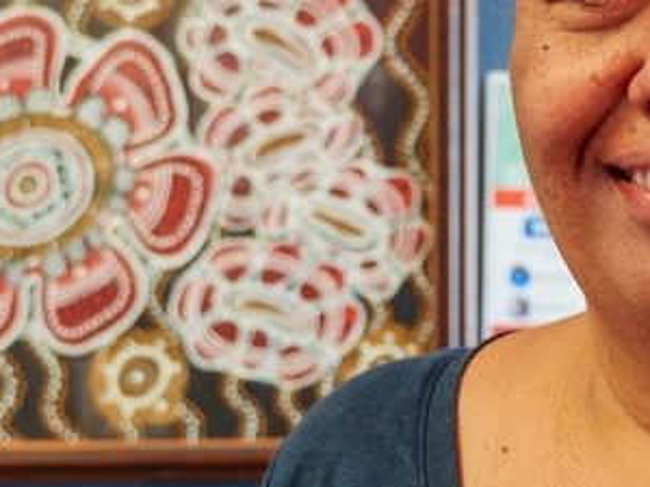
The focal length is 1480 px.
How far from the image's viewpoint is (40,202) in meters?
1.33

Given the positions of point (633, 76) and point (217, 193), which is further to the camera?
point (217, 193)

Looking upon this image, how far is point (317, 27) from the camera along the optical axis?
1312 millimetres

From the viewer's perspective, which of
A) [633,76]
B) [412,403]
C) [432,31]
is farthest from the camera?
[432,31]

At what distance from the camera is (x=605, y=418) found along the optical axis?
0.81 metres

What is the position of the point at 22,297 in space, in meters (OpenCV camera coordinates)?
(-0.26, 0.05, 1.33)

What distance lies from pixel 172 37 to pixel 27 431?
1.18ft

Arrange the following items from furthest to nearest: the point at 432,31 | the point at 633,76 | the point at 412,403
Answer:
the point at 432,31 → the point at 412,403 → the point at 633,76

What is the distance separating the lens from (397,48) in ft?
4.28

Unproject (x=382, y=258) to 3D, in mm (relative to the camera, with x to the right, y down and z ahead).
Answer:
(51, 13, 1309)

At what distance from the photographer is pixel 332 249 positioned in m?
1.31

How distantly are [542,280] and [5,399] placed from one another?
0.47m

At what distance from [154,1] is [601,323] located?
2.19 ft

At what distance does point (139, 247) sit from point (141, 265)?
2 centimetres

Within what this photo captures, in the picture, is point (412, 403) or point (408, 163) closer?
point (412, 403)

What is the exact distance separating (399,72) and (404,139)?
6 centimetres

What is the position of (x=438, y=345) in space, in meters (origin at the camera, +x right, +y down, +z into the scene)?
(0.10, 0.09, 1.30)

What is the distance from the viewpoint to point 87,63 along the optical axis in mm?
1323

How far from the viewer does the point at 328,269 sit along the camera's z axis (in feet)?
4.32

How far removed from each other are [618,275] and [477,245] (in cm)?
62

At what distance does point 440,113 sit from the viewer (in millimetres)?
1293

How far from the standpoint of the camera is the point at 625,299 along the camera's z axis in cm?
70

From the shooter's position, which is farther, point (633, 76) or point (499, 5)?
point (499, 5)
